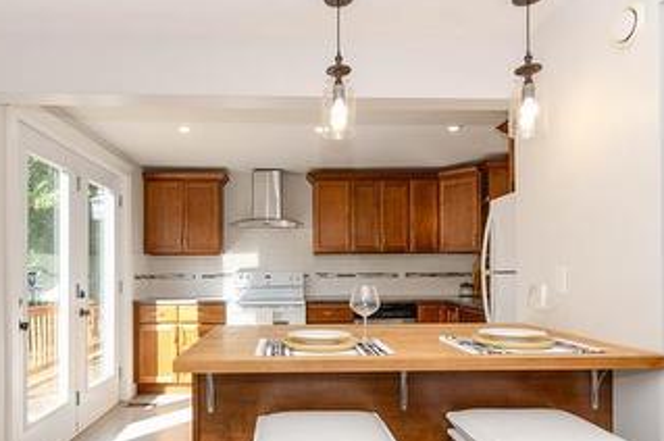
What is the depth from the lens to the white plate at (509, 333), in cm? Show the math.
Edge pixels: (477, 332), (549, 336)
True size across the line of sight ≈ 24.8 cm
Apparent size = √((549 - 477)² + (336 - 332)²) = 72 px
Focal length ≈ 550 px
Depth = focal length × true size / apparent size = 550 × 24.8 / 72 = 189.4 cm
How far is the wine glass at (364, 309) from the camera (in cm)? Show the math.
Edge pixels: (352, 291), (369, 337)
True size across the line of sight ≈ 18.0 cm
Apparent size = √((369 - 352)² + (337 - 291)²) = 49 px
Depth = focal length × true size / apparent size = 550 × 18.0 / 49 = 202.0 cm
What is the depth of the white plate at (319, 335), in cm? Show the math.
Edge pixels: (287, 336), (352, 336)
True size across the line of sight ≈ 22.2 cm
Apparent size = 352 - 287 = 65 px
Depth = focal length × true size / apparent size = 550 × 22.2 / 65 = 187.8 cm
